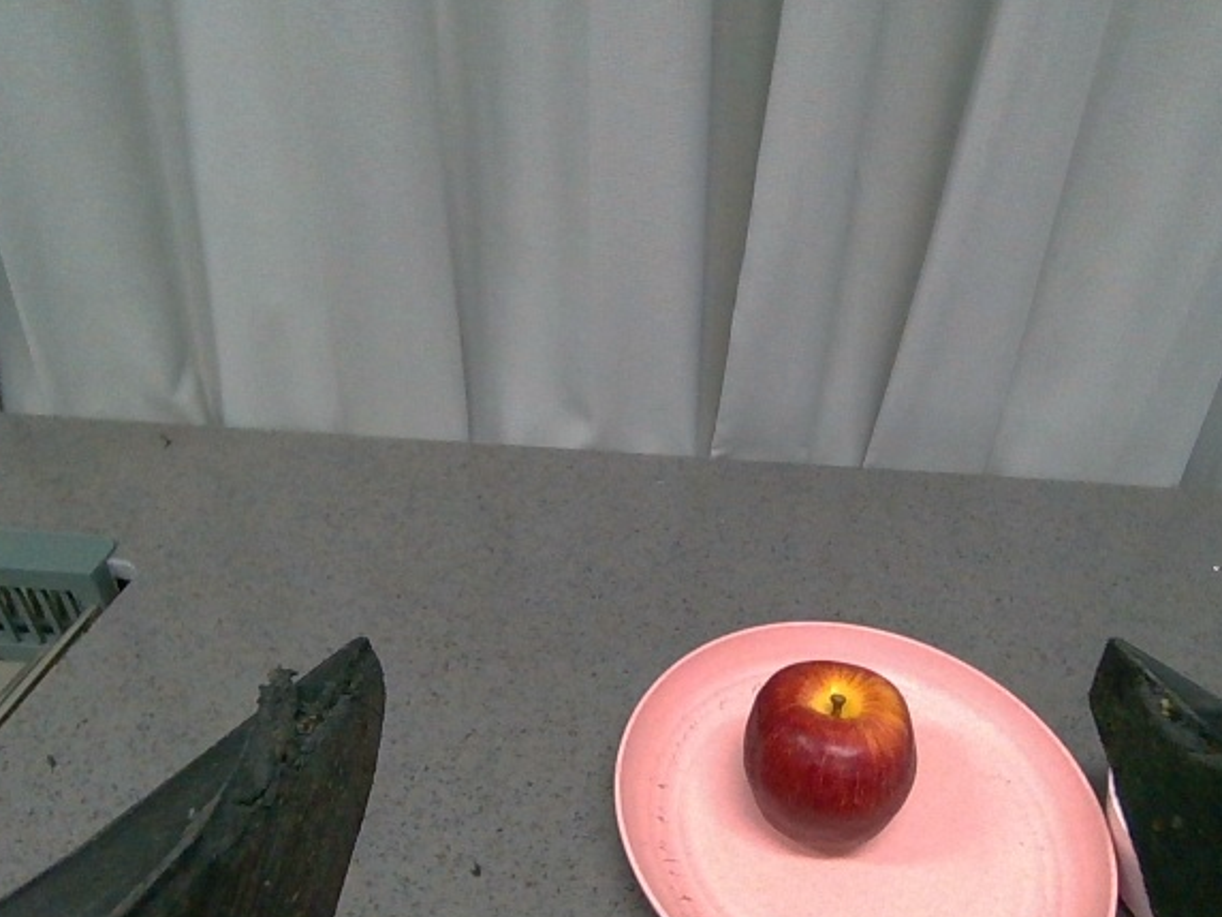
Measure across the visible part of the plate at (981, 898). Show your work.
True span ≈ 22.4 cm
Endpoints: (618, 816), (1101, 816)
Span in pixels = 1101 - 618 = 483 px
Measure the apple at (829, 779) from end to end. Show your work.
True span ≈ 8.3 cm
Endpoints: (829, 661), (829, 851)
Span in pixels = 851 - 661 = 190 px
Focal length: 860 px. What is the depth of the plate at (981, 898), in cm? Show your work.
Distance = focal length × true span / span in pixels = 860 × 22.4 / 483 = 39.9 cm
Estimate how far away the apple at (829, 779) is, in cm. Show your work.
Distance = focal length × true span / span in pixels = 860 × 8.3 / 190 = 37.6 cm
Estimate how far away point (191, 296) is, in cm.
67.0
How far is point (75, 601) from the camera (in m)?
0.560
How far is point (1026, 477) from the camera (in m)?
0.713
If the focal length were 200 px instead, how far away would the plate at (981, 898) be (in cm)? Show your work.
Distance = focal length × true span / span in pixels = 200 × 22.4 / 483 = 9.3 cm
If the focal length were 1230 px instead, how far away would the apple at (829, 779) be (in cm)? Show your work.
Distance = focal length × true span / span in pixels = 1230 × 8.3 / 190 = 53.7 cm
